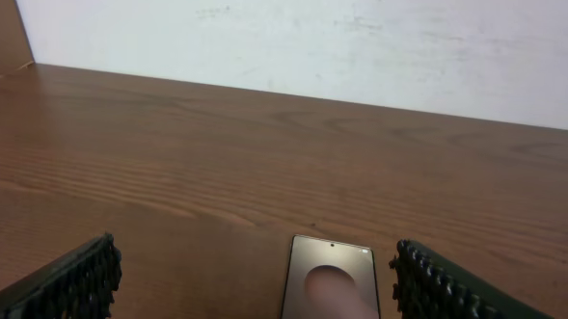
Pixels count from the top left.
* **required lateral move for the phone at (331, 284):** right
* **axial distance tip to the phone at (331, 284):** 12 cm
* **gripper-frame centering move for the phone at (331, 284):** right 6 cm and down 15 cm
